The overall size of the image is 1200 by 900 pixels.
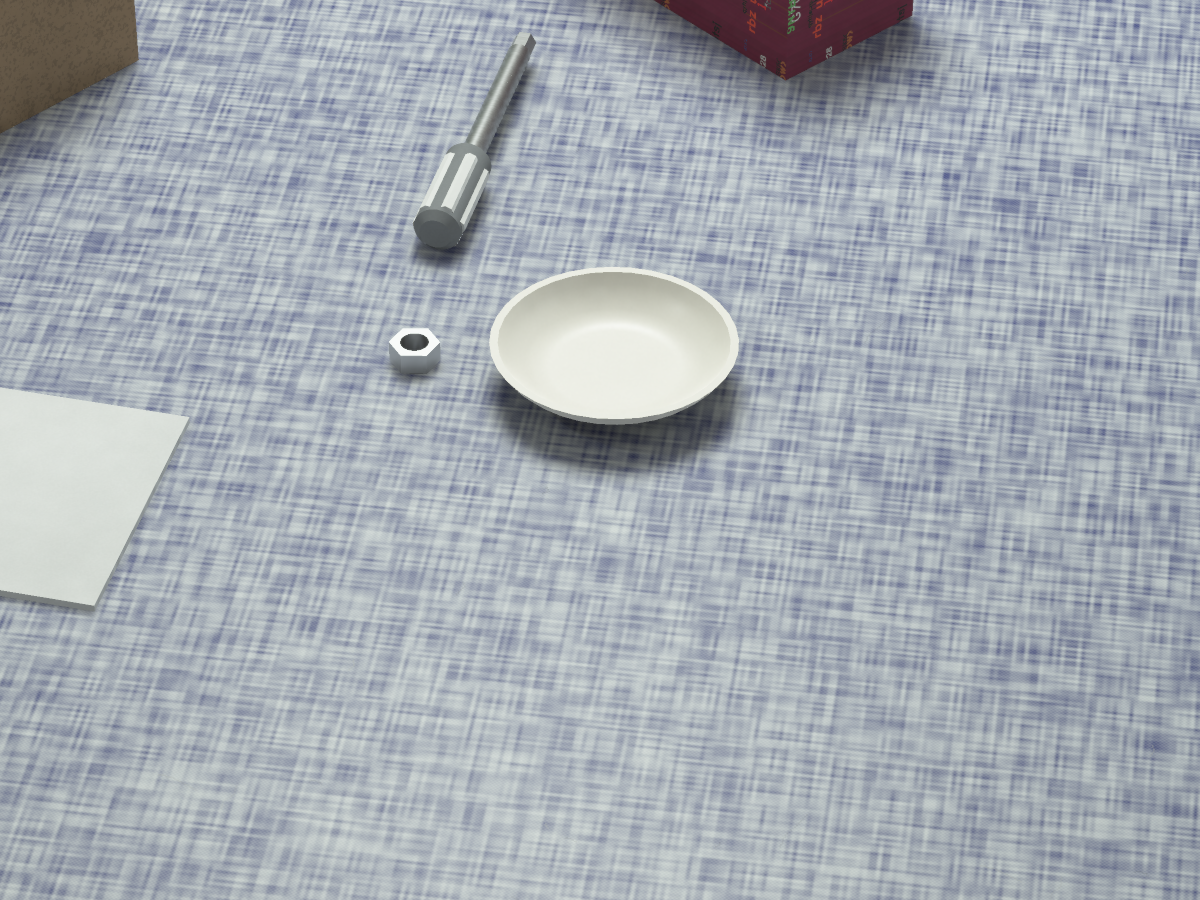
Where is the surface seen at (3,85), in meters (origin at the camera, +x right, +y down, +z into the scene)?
(-0.230, -0.140, 1.615)

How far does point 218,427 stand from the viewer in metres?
1.49

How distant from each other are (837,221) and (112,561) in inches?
12.85

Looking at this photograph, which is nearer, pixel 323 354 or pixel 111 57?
pixel 323 354

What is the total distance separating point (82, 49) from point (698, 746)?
44.4 centimetres

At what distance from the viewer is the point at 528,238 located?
1576 millimetres

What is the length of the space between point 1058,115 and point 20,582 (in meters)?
0.47

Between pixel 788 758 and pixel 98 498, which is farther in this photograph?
pixel 98 498

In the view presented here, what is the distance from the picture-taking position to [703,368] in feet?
4.93

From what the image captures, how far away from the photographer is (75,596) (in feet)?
4.63

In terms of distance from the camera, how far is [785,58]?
1.65 m

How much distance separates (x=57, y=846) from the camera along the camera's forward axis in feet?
4.34

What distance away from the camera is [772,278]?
1.56m

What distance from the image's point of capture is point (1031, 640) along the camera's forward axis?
4.596 feet

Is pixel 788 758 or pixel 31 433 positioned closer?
pixel 788 758

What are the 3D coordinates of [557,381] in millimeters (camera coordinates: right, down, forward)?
(-15, -25, 1502)

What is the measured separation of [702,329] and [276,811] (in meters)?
0.28

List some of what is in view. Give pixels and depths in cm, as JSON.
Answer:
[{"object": "nut", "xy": [414, 351], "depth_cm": 150.7}]
